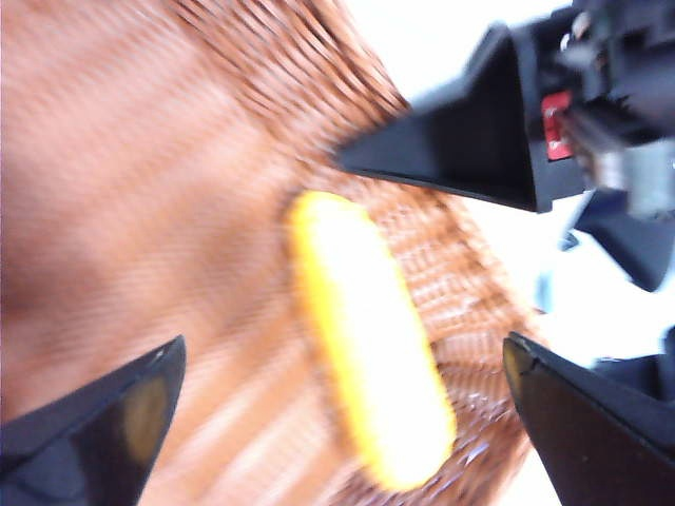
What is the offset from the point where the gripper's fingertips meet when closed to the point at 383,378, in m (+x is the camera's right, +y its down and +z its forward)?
(0.019, 0.035, 0.106)

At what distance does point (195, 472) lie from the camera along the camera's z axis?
0.22 meters

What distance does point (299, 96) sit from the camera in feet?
0.76

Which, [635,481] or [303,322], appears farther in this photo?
[303,322]

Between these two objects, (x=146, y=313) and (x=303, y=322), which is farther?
(x=303, y=322)

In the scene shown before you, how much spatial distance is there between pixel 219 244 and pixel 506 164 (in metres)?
0.14

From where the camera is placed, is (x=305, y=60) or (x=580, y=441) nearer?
(x=580, y=441)

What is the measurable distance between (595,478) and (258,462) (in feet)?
0.59

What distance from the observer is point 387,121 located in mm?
213

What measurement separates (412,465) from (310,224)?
13.0 cm

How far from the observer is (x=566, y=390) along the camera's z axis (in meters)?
0.10

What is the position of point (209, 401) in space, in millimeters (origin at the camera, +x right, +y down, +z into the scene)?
(-65, 70, 227)

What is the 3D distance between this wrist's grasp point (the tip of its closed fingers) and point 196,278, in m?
0.12

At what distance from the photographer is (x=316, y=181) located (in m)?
0.26

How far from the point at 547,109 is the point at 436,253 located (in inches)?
3.84

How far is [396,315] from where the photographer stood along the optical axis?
245 millimetres

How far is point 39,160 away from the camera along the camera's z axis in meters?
0.19

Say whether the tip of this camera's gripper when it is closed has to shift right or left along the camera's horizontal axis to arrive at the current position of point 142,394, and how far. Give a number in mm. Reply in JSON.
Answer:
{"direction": "left", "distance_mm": 43}

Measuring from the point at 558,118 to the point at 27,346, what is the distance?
0.23 meters

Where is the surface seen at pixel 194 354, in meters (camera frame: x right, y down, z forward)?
(-0.071, 0.047, 0.225)

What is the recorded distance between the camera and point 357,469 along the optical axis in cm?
26.2

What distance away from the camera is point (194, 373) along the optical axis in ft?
0.74

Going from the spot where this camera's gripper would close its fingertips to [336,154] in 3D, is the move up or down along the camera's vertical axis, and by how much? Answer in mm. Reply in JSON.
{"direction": "up", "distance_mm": 73}

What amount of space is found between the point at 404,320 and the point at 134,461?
0.542 ft

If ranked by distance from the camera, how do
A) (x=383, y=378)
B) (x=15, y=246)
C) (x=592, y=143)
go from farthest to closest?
(x=383, y=378) → (x=15, y=246) → (x=592, y=143)

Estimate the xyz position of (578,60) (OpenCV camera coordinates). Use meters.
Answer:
(0.085, -0.070, 0.175)

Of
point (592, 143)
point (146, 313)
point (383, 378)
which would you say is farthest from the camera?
point (383, 378)
